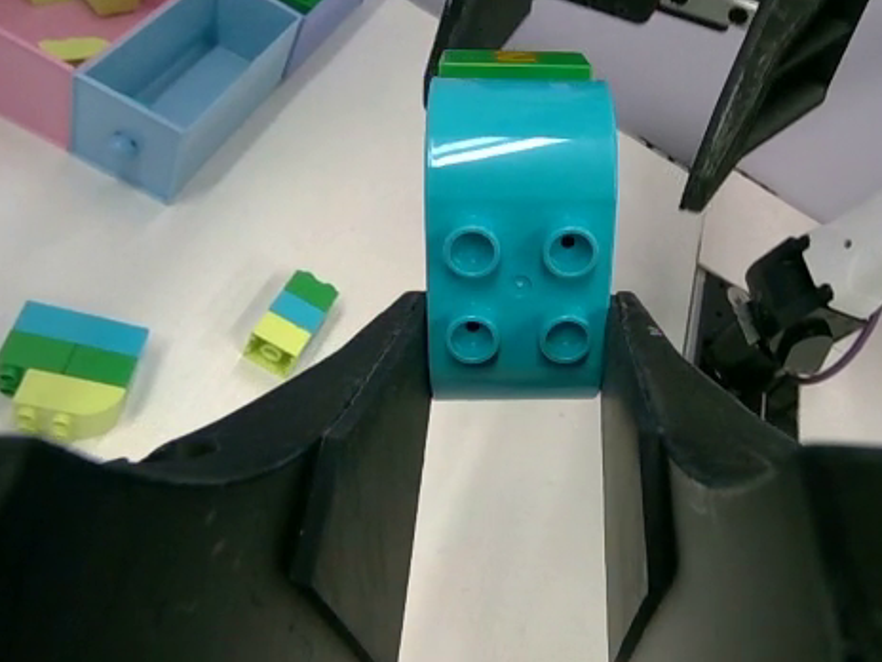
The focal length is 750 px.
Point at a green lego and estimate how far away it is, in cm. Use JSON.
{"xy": [460, 63], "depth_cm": 13.6}
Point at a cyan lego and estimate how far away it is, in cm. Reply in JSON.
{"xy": [519, 153], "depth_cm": 11.9}
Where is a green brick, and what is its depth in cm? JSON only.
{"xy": [25, 349], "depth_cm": 38.3}
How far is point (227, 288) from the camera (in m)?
0.491
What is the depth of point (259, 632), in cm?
6.3
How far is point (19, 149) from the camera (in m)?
0.481
